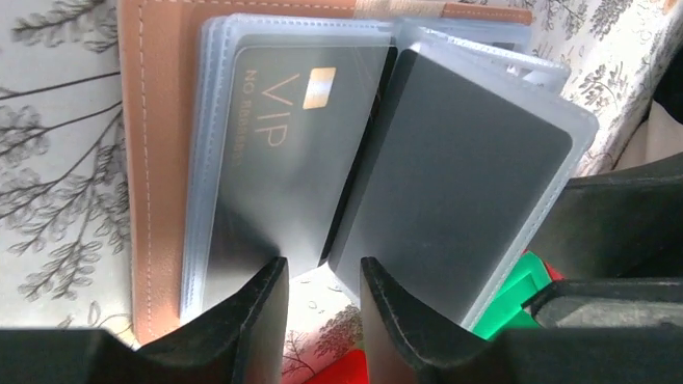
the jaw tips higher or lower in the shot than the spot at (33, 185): Lower.
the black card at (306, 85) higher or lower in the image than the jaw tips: Higher.
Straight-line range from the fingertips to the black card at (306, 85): 6.2 centimetres.
